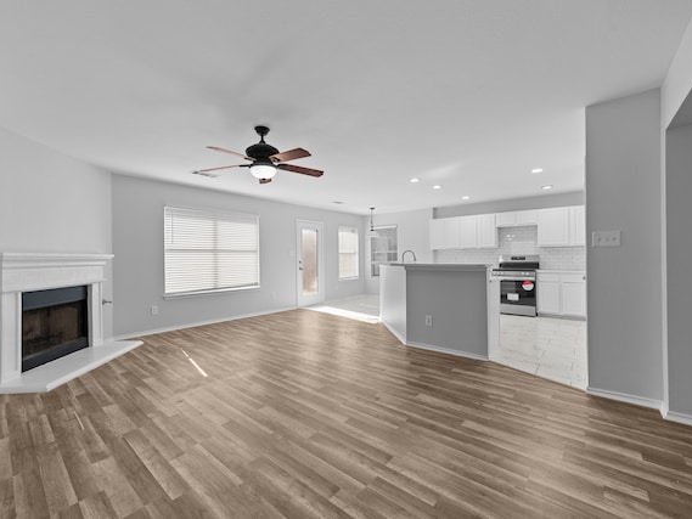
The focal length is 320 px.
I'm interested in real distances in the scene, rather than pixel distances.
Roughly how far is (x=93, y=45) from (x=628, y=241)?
4.03 m

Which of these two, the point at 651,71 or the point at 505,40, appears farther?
the point at 651,71

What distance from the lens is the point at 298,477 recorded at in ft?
5.73

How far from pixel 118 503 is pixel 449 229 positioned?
24.3 feet

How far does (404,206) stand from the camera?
7989mm

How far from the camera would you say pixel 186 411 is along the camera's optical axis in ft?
8.16

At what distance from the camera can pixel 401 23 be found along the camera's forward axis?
1.78 meters

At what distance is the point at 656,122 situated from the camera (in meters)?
2.56

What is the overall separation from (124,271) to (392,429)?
4552 mm

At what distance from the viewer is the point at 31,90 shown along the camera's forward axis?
237 centimetres

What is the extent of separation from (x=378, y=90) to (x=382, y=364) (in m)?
2.71

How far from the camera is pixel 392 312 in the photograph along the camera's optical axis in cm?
519

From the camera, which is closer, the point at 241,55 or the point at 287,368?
the point at 241,55

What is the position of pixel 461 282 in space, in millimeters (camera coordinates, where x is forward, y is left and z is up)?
(3899, -1389, -278)

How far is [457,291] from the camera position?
12.9 feet

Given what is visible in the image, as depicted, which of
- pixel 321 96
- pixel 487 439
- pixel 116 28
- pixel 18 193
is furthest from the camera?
pixel 18 193

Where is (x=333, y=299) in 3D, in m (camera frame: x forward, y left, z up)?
(8.53, 0.34, -1.07)

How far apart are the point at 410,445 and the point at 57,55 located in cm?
331

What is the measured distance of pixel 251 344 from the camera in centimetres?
439

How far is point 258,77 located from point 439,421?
279cm

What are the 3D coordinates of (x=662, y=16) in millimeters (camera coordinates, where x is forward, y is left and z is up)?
(1787, -1720, 1326)

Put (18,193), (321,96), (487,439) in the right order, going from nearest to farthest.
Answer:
1. (487,439)
2. (321,96)
3. (18,193)

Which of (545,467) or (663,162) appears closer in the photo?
(545,467)
